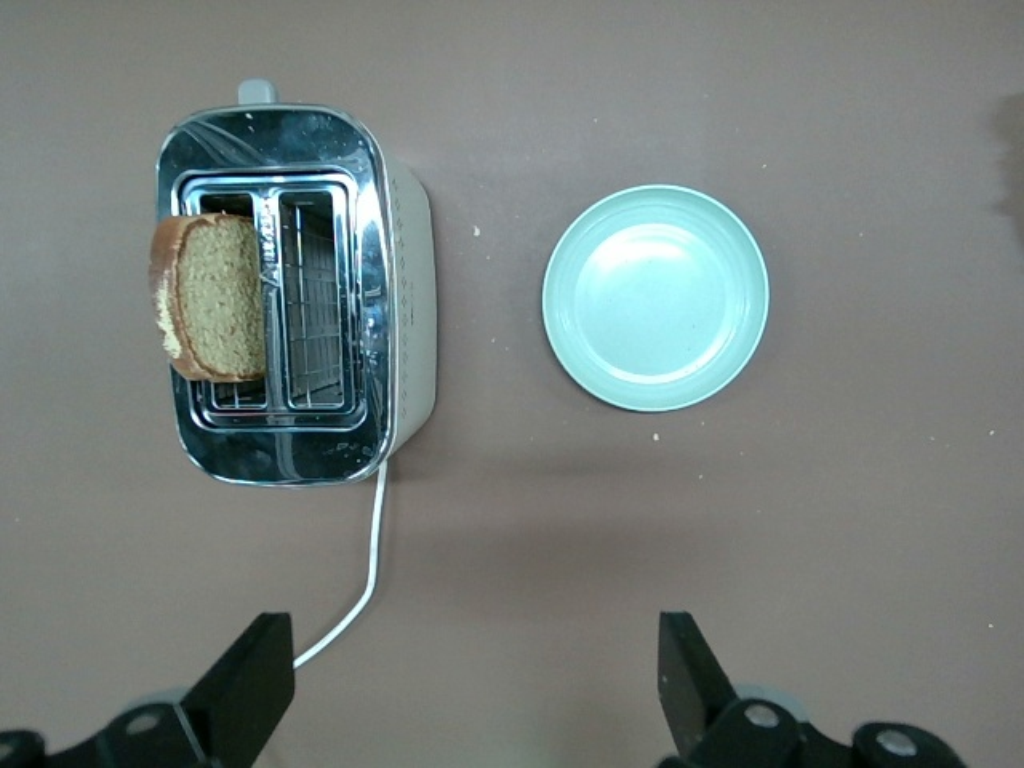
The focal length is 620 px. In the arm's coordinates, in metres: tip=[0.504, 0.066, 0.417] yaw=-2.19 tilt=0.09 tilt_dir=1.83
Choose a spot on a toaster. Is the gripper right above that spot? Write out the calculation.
Toaster: pixel (340, 215)
Going straight down, the gripper lands at: (532, 386)
Error right in the picture ≈ -0.113 m
Error up in the picture ≈ 0.138 m
Picture right, in the arm's axes = (cos(yaw), sin(yaw)) = (cos(-2.19), sin(-2.19)) = (-0.580, -0.814)
Picture up, in the arm's axes = (-sin(yaw), cos(yaw)) = (0.814, -0.580)
Move = error right · picture right + error up · picture up = -0.113 · (-0.580, -0.814) + 0.138 · (0.814, -0.580) = (0.178, 0.012) m
Goal = tip + move = (0.504, 0.066) + (0.178, 0.012) = (0.682, 0.078) m
Distance to move = √(0.178² + 0.012²) = 0.178 m
Lined up (within 0.02 m)? 0.178 ≥ 0.02, so no
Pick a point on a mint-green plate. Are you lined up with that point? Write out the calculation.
Mint-green plate: pixel (656, 280)
Going straight down, the gripper lands at: (532, 386)
Error right in the picture ≈ 0.114 m
Error up in the picture ≈ 0.095 m
Picture right, in the arm's axes = (cos(yaw), sin(yaw)) = (cos(-2.19), sin(-2.19)) = (-0.580, -0.814)
Picture up, in the arm's axes = (-sin(yaw), cos(yaw)) = (0.814, -0.580)
Move = error right · picture right + error up · picture up = 0.114 · (-0.580, -0.814) + 0.095 · (0.814, -0.580) = (0.011, -0.148) m
Goal = tip + move = (0.504, 0.066) + (0.011, -0.148) = (0.515, -0.082) m
Distance to move = √(0.011² + (-0.148)²) = 0.148 m
Lined up (within 0.02 m)? 0.148 ≥ 0.02, so no
